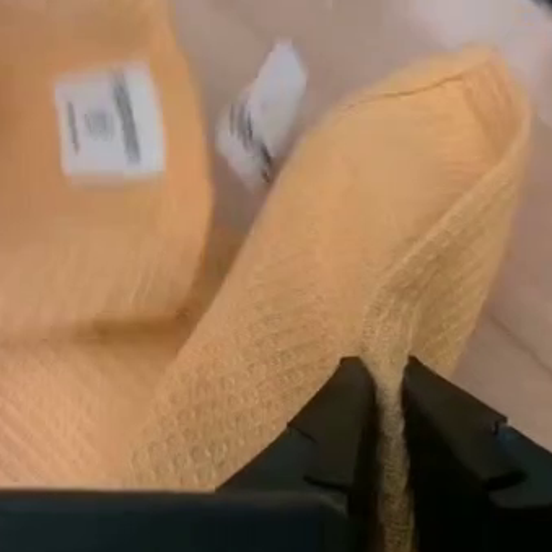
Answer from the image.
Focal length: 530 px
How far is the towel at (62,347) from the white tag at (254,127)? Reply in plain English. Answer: ~95 mm
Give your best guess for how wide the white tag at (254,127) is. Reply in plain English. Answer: Maybe 22 mm.
